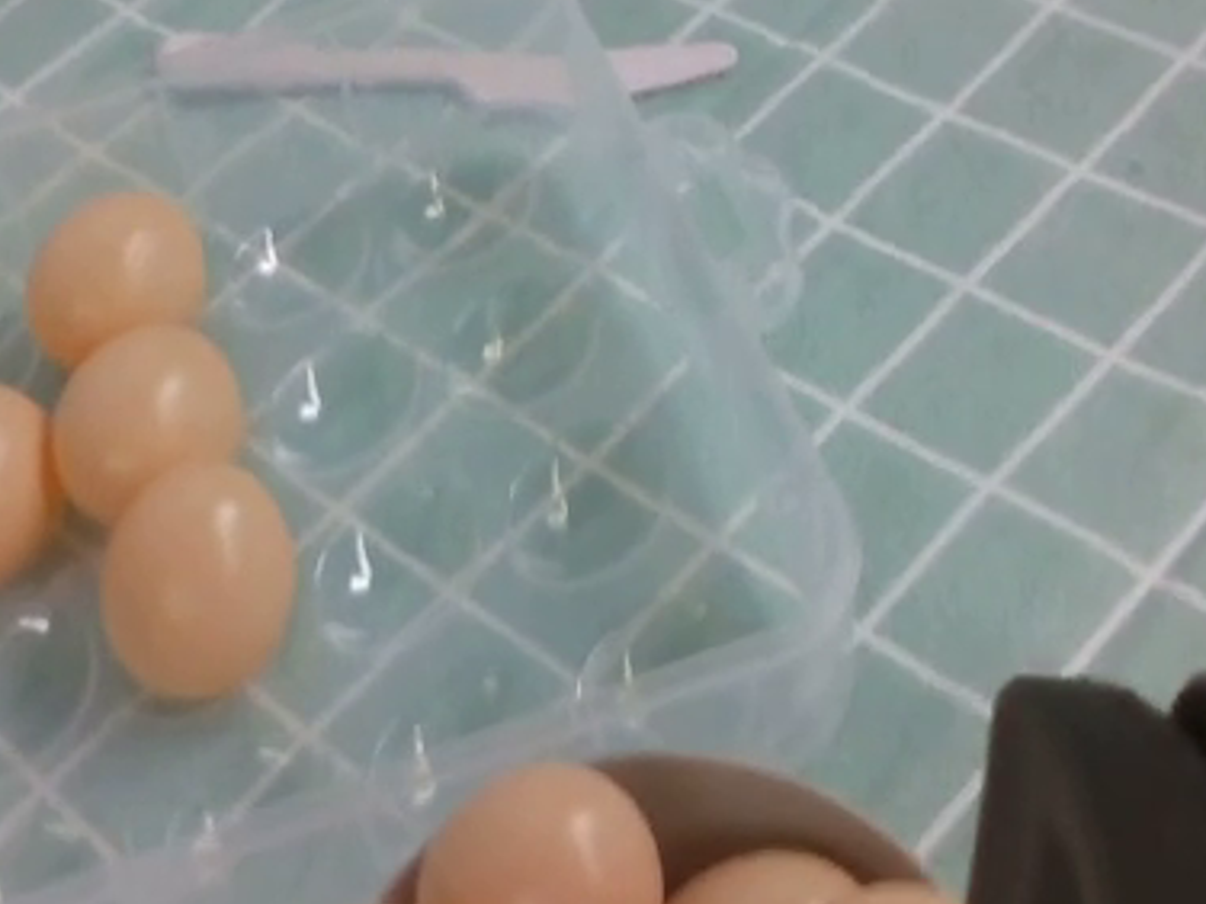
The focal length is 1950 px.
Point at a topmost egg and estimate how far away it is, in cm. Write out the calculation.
Location: (120, 264)
Edges: (26, 304), (200, 238)
Apparent span = √((200 - 26)² + (304 - 238)²) = 186 px
True span ≈ 4.6 cm
Depth = focal length · true span / apparent span = 1950 · 4.6 / 186 = 48.2 cm
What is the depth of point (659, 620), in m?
0.428
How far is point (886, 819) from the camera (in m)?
0.388
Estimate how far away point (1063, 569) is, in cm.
41.4
